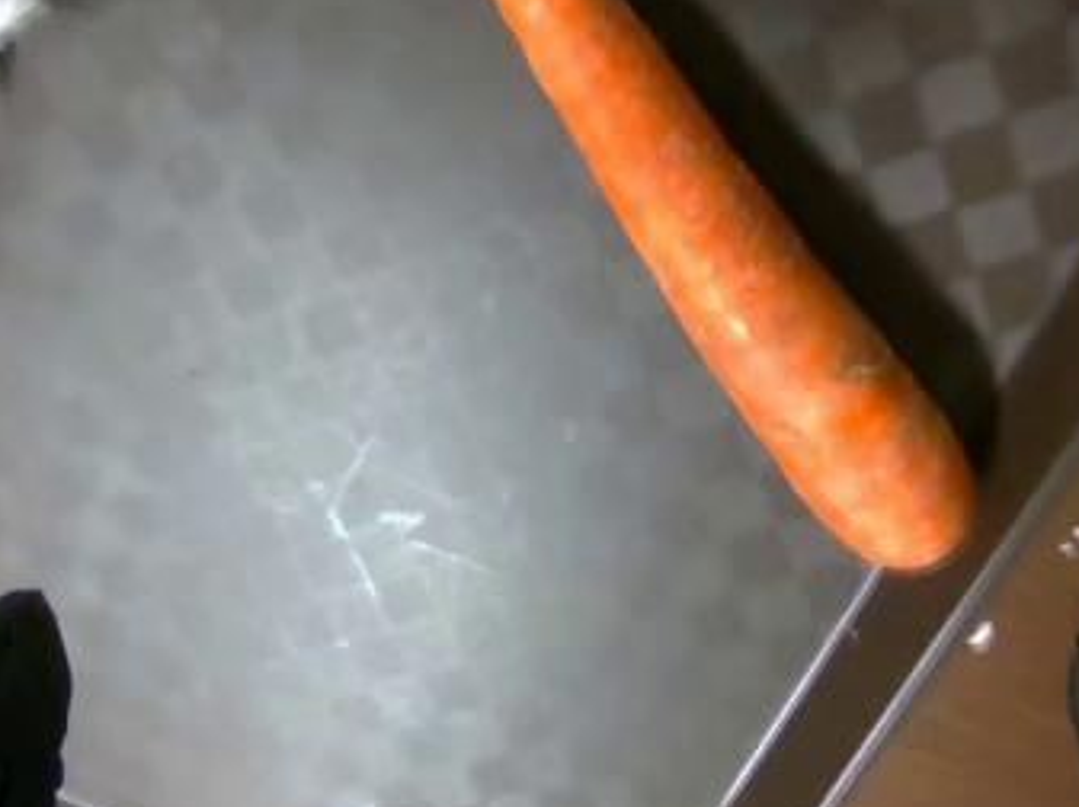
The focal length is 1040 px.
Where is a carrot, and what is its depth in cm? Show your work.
Location: (843, 414)
Edge pixels: (654, 275), (764, 192)
Size in the image = √((764 − 654)² + (275 − 192)²) = 138 px
Physical size ≈ 2.3 cm
Depth = focal length × physical size / size in the image = 1040 × 2.3 / 138 = 17.3 cm
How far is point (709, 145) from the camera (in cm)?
17.3
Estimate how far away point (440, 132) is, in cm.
19.4
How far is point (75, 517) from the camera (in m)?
0.233
